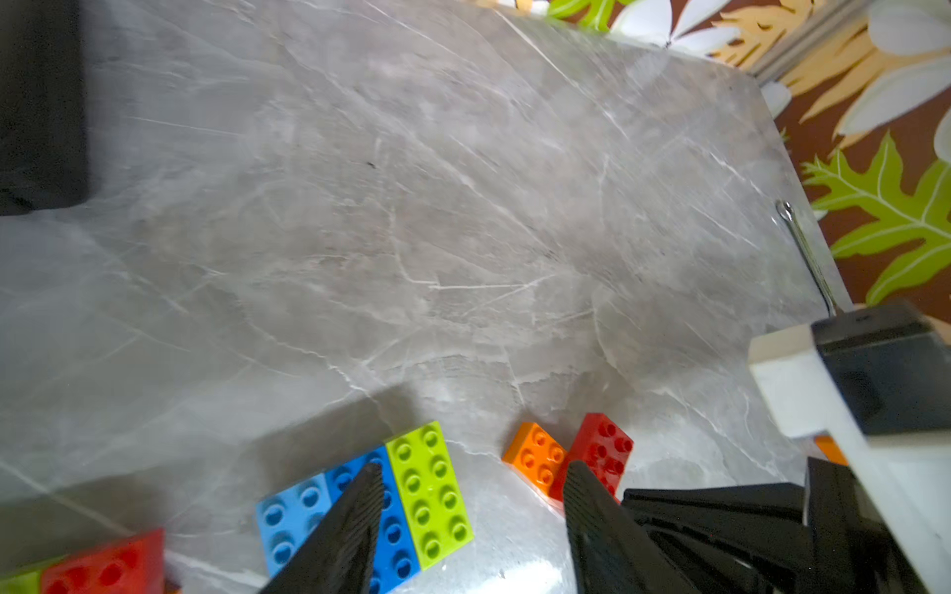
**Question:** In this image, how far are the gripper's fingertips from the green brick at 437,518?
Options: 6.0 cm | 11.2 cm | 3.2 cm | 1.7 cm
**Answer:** 11.2 cm

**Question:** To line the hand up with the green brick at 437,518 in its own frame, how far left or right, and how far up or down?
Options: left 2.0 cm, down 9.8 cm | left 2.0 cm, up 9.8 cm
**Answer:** left 2.0 cm, down 9.8 cm

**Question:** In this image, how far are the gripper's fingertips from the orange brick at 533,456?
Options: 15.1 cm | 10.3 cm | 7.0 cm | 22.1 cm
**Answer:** 15.1 cm

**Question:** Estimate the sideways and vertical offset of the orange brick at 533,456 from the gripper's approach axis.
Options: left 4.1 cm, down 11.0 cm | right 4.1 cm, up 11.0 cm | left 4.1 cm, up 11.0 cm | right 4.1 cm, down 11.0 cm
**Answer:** right 4.1 cm, down 11.0 cm

